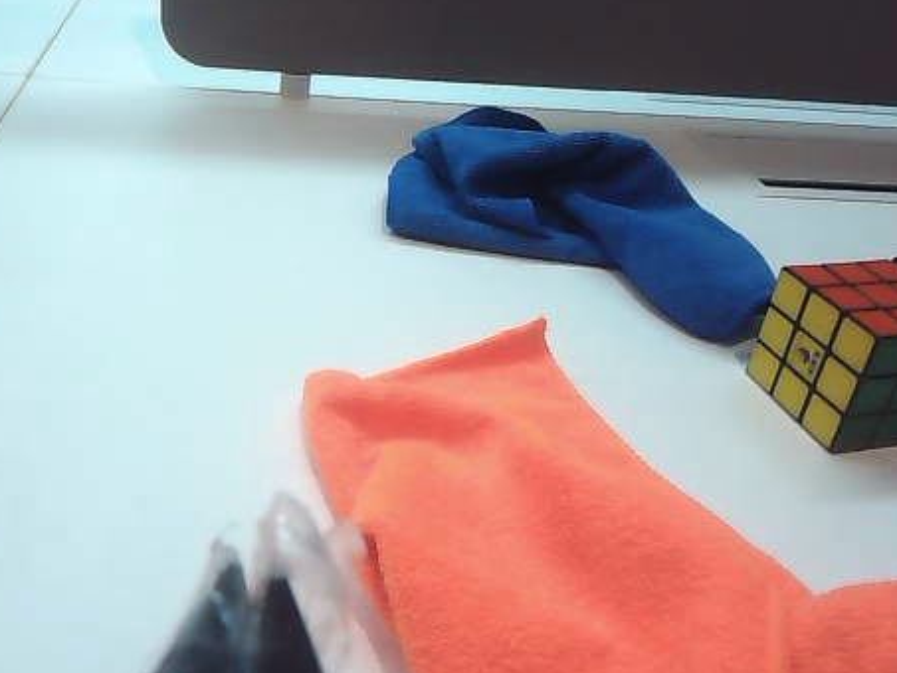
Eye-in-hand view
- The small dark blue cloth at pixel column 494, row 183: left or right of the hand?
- Right!
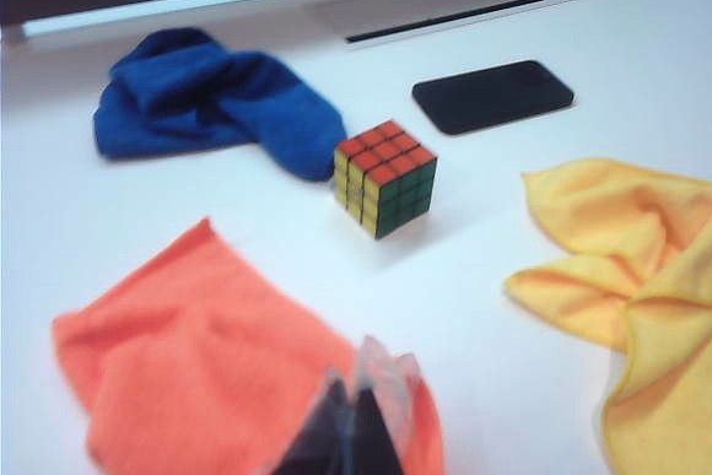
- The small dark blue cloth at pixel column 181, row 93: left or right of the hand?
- Left!
